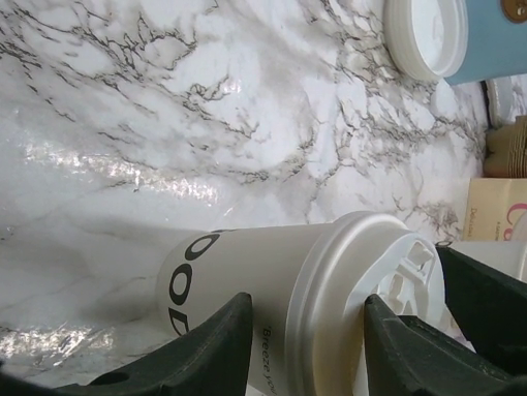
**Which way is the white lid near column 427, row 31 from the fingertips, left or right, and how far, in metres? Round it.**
Right: 0.10 metres.

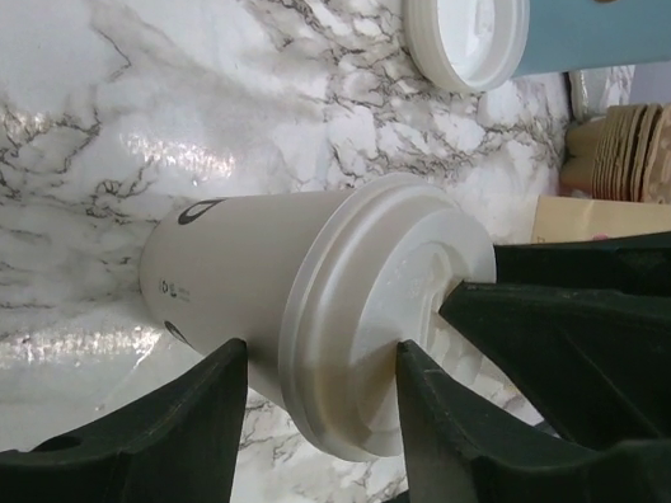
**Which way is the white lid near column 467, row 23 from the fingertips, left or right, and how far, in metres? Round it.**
Right: 0.09 metres.

